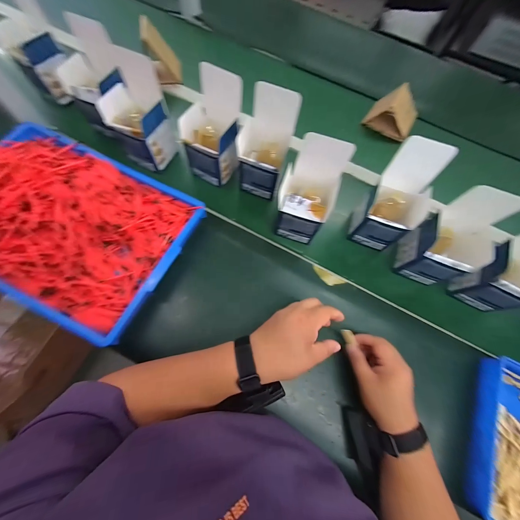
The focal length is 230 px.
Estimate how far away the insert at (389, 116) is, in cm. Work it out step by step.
Endpoints: (409, 83), (381, 135)
True size ~ 14.9 cm
Size in pixels = sqrt((409 - 381)**2 + (135 - 83)**2) = 59 px
Depth = focal length * true size / size in pixels = 230 * 14.9 / 59 = 58.1 cm
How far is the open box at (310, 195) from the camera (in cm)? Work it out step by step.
Endpoints: (330, 136), (290, 239)
True size ~ 20.1 cm
Size in pixels = sqrt((330 - 290)**2 + (239 - 136)**2) = 110 px
Depth = focal length * true size / size in pixels = 230 * 20.1 / 110 = 42.0 cm
